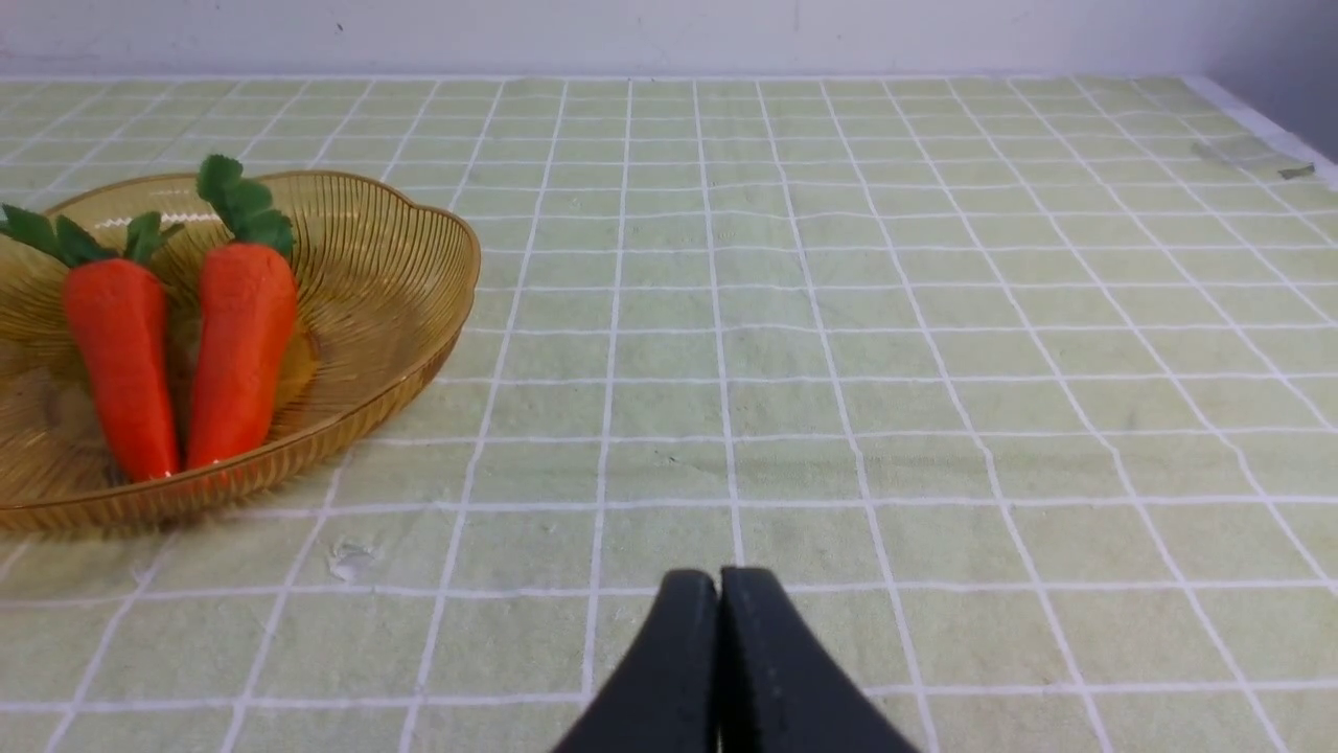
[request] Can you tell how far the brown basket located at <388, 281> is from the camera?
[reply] 18.1 in
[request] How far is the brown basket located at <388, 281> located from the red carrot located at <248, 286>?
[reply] 2.9 in
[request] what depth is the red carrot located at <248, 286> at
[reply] 15.6 in
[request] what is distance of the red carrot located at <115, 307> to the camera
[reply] 15.0 in
